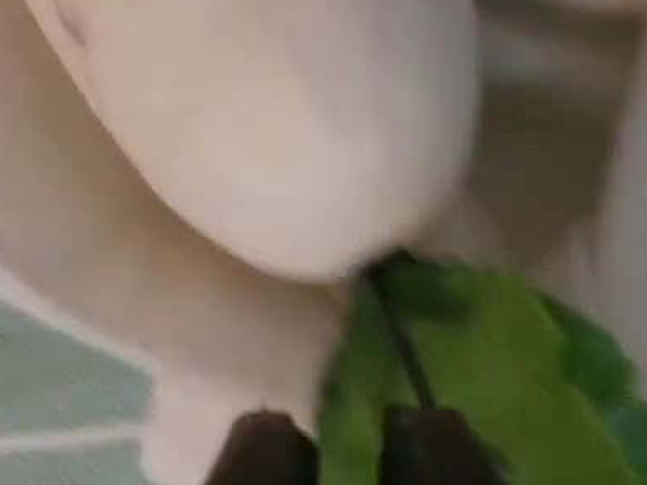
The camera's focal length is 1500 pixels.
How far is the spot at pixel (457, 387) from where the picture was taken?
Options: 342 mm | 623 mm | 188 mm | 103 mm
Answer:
188 mm
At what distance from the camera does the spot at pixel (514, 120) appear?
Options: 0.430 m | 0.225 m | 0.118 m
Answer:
0.225 m
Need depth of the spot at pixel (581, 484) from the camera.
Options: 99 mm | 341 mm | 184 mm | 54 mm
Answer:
184 mm
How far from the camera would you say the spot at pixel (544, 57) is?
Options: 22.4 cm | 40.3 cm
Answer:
22.4 cm
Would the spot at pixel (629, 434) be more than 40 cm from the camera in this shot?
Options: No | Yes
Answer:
No
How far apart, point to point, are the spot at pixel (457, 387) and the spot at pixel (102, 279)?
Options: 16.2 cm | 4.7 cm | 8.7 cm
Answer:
4.7 cm
